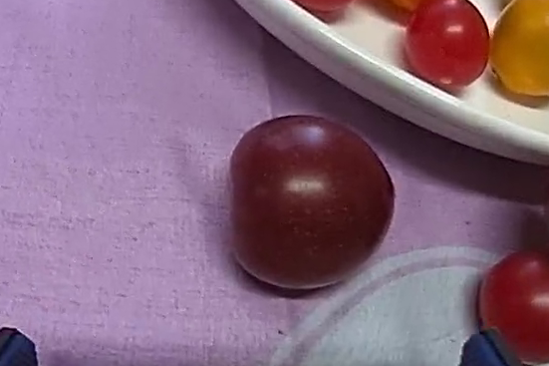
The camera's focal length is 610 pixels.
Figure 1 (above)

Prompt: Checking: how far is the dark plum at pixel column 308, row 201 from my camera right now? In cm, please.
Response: 13.1 cm

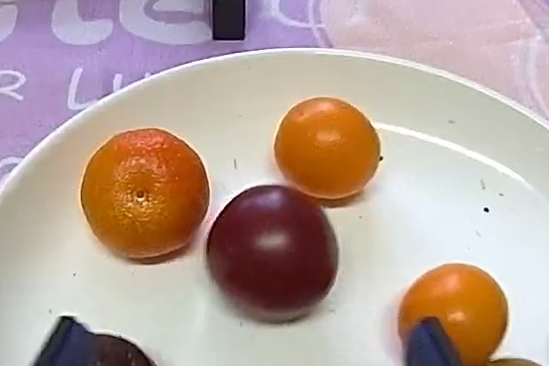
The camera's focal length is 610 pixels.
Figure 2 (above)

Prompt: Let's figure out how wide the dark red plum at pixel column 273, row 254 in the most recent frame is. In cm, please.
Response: 4.2 cm

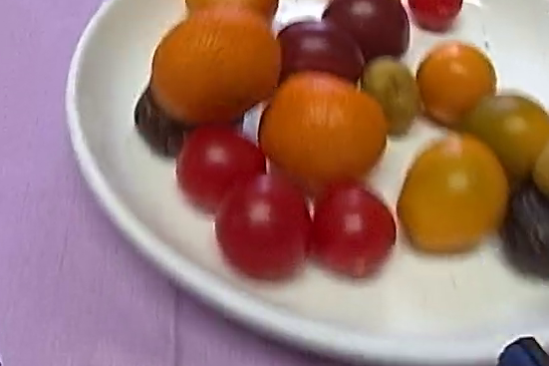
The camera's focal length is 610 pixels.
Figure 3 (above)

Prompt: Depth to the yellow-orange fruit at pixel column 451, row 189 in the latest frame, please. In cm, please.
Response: 19.2 cm

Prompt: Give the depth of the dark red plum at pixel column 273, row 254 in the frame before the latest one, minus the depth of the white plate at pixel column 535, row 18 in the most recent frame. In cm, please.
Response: -10.9 cm

